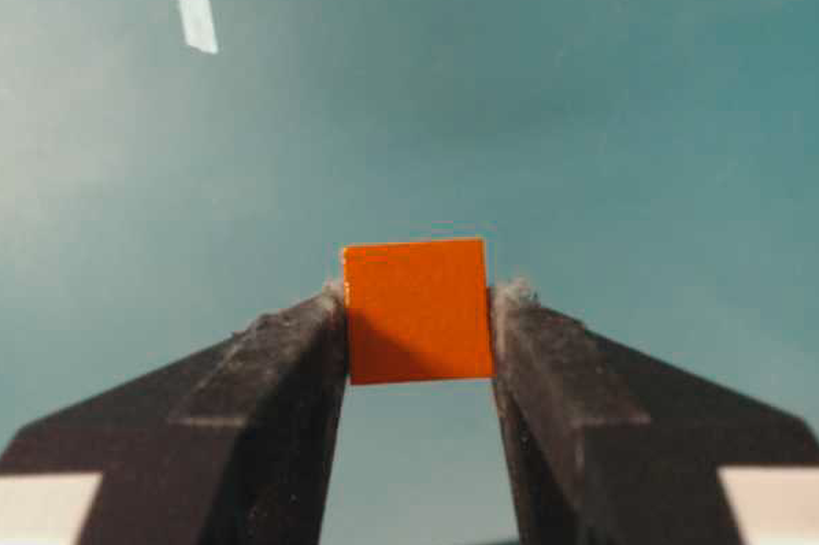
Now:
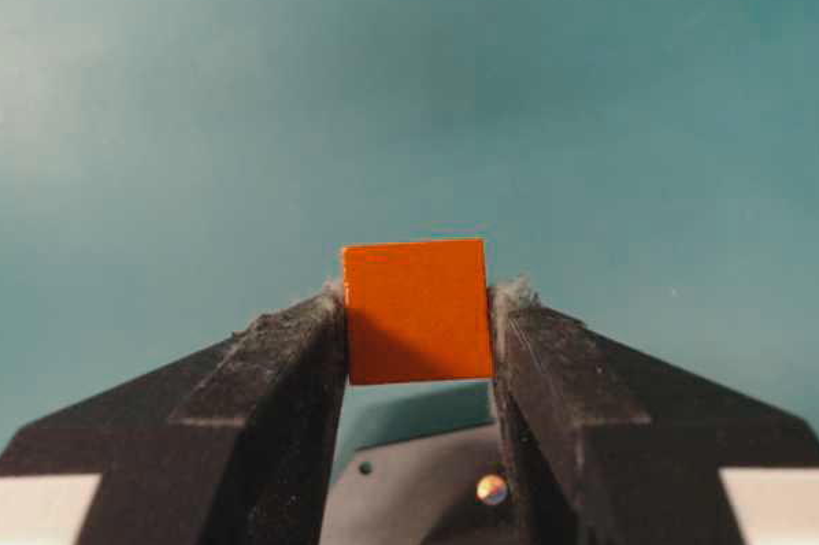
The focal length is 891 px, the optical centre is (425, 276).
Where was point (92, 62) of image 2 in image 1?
[91, 191]
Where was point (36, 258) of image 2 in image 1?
[24, 396]
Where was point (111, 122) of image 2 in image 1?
[109, 256]
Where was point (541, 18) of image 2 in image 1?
[563, 166]
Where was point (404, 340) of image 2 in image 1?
moved
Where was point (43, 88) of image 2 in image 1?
[38, 217]
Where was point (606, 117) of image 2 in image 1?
[627, 272]
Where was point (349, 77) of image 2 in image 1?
[361, 219]
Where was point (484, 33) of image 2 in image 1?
[502, 179]
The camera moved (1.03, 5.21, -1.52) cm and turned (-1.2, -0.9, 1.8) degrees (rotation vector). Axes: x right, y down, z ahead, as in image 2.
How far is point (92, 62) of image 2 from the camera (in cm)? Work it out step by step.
In image 1: (91, 191)
Lens distortion: small
Without the rotation = (91, 191) rotated by (1.2, 0.9, -1.8) degrees = (103, 183)
Disparity in y = 183 - 62 = 121 px
Pixels from centre = 183 - 276 = -93 px
Depth = (focal length × move down - pixels from centre × move ahead) / disparity = (891 × 5.21 - (-93) × (-1.52)) / 121 = (4642.11 - 141.36) / 121 = 4500.75 / 121 = 37.2 cm
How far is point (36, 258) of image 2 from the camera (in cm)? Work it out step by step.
In image 1: (24, 396)
Lens distortion: small
Without the rotation = (24, 396) rotated by (1.2, 0.9, -1.8) degrees = (45, 388)
Disparity in y = 388 - 258 = 130 px
Pixels from centre = 388 - 276 = 112 px
Depth = (focal length × move down - pixels from centre × move ahead) / disparity = (891 × 5.21 - 112 × (-1.52)) / 130 = (4642.11 - (-170.24)) / 130 = 4812.35 / 130 = 37.0 cm
